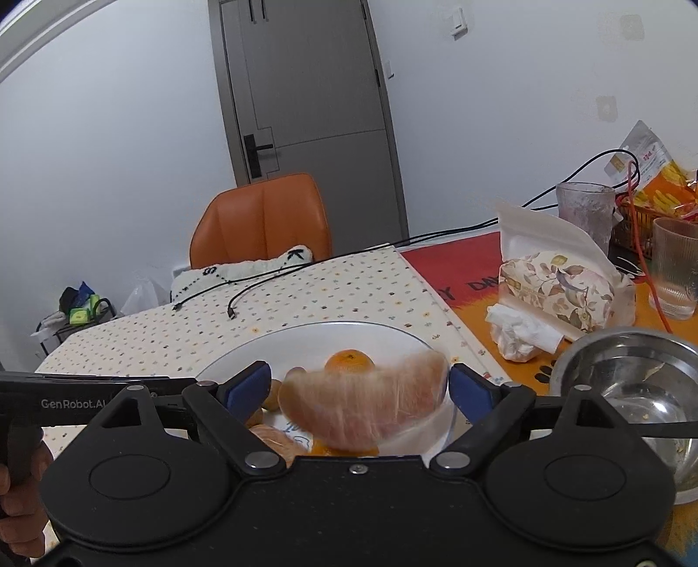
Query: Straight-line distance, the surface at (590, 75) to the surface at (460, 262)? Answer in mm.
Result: 528 mm.
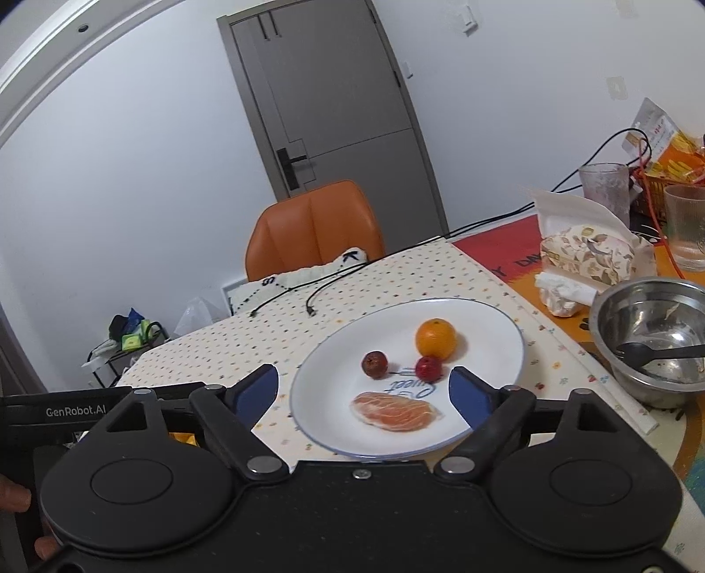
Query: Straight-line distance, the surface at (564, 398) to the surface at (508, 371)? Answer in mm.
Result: 54 mm.
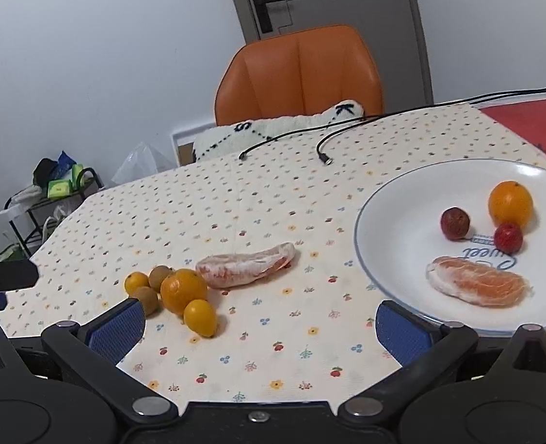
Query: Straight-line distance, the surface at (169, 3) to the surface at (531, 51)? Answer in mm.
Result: 1526 mm.
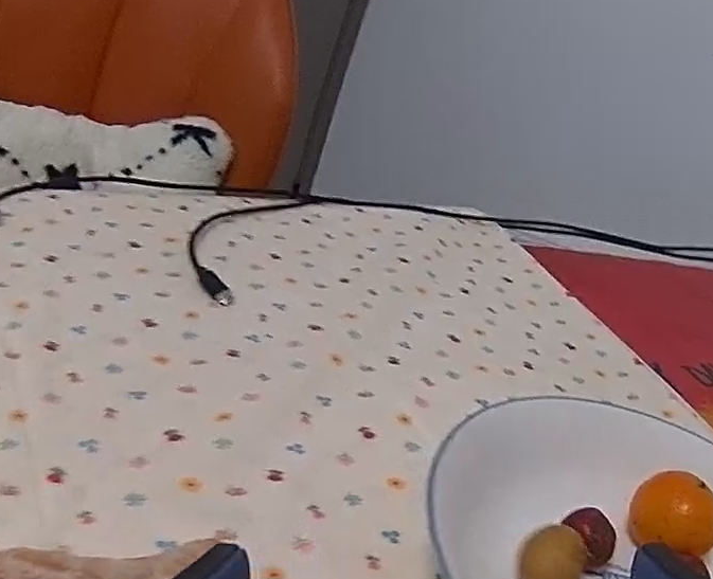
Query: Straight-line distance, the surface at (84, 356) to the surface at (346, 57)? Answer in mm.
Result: 1612 mm.
